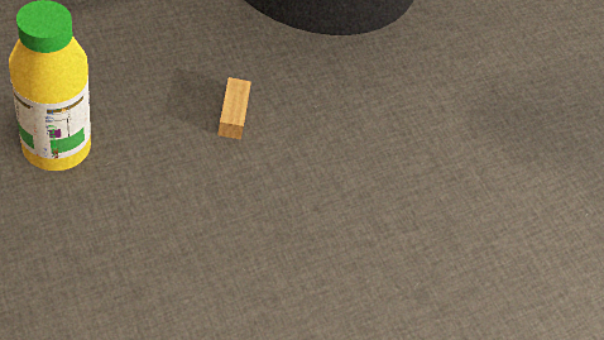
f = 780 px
In this image, the depth of the bottle seen at (49, 87) is roughly 482 mm.
Looking at point (332, 5) and point (81, 68), the camera sits closer to point (81, 68).
The distance from the bottle seen at (49, 87) to the block seen at (234, 108) is 150 mm.
In this photo, of the block seen at (234, 108) and point (61, 114), the more distant one is the block seen at (234, 108).
Seen from the camera, point (231, 97) lies at a depth of 597 mm.
Seen from the camera, point (81, 85) lies at a depth of 499 mm.
The z-distance from the camera to point (471, 167) is 626 mm.
